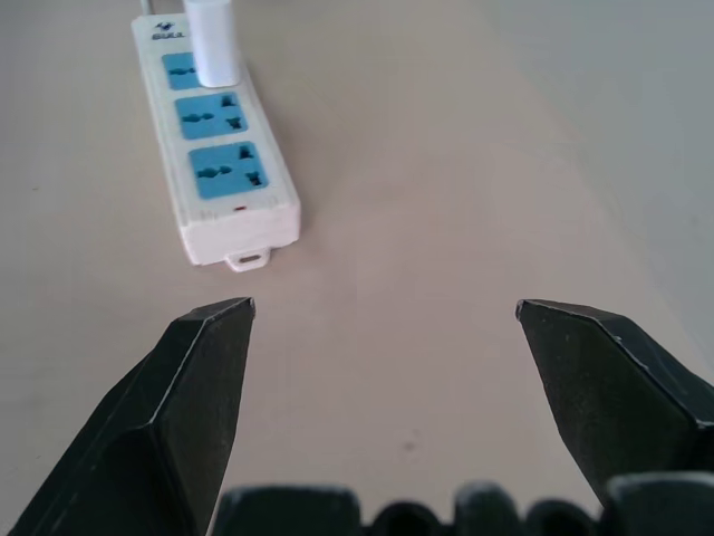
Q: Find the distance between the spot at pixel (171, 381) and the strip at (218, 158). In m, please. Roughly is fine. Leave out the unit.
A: 0.18
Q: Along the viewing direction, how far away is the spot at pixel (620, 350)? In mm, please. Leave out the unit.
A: 70
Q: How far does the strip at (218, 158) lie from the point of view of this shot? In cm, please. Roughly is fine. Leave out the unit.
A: 22
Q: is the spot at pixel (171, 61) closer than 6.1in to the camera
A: no
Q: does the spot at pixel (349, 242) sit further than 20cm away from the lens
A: yes
